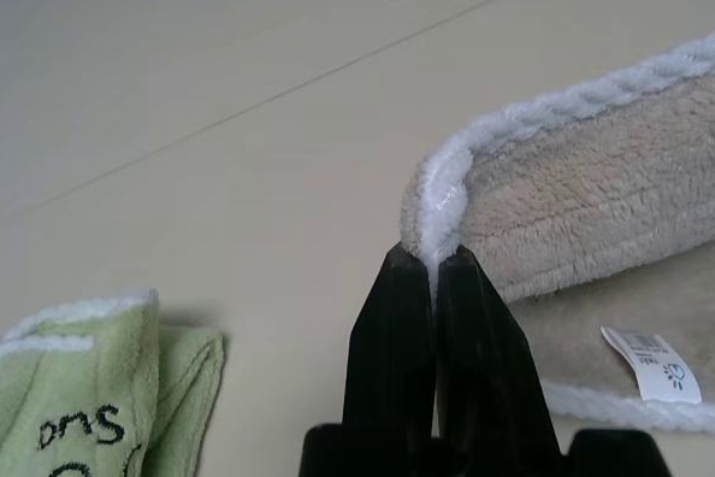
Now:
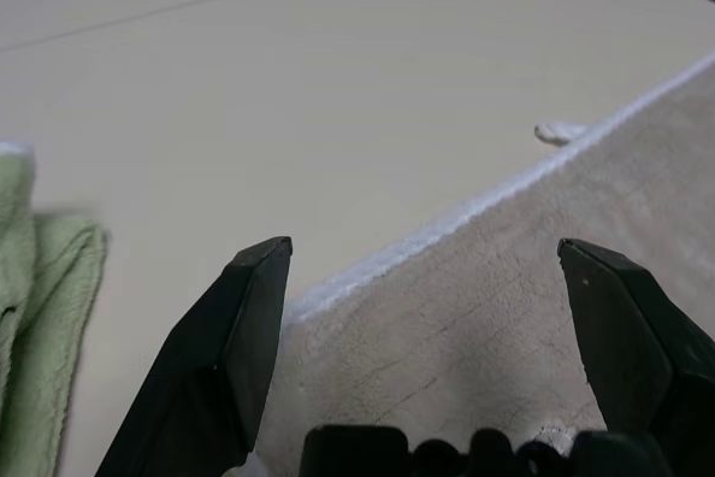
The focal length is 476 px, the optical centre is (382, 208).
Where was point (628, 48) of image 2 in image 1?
out of view
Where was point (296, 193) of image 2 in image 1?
hidden
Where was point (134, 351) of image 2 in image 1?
[238, 464]
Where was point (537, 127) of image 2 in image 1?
hidden
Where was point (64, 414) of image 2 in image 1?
out of view
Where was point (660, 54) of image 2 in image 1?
out of view
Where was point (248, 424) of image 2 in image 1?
on the gripper
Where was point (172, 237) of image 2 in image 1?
[279, 348]
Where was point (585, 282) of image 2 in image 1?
on the gripper
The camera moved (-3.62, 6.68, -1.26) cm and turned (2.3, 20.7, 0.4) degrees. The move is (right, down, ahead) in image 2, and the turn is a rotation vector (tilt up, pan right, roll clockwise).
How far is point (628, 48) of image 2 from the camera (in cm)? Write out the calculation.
Same point in image 1: out of view, so can't triangulate
Estimated depth ~ 35.8 cm
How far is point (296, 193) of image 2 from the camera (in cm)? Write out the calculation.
Same point in image 1: hidden, so can't triangulate
Estimated depth ~ 23.8 cm
